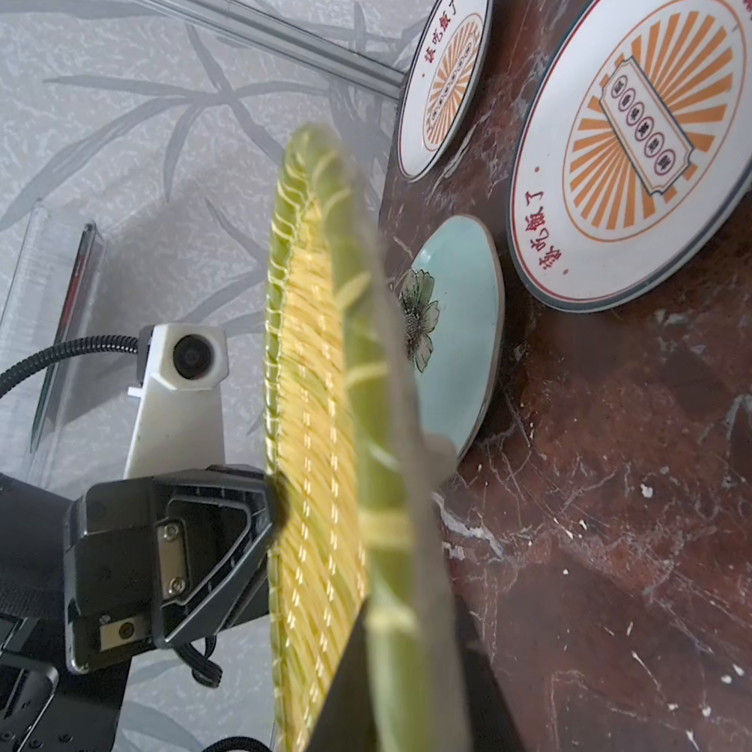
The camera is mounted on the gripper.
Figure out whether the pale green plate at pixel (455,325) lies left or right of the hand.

right

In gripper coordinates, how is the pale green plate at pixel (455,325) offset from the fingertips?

right: 0.033 m, then down: 0.089 m, then forward: 0.297 m

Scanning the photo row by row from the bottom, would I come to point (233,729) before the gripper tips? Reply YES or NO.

YES

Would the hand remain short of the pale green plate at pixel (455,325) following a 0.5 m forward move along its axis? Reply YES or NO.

NO

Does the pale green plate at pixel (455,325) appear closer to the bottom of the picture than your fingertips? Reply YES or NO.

NO

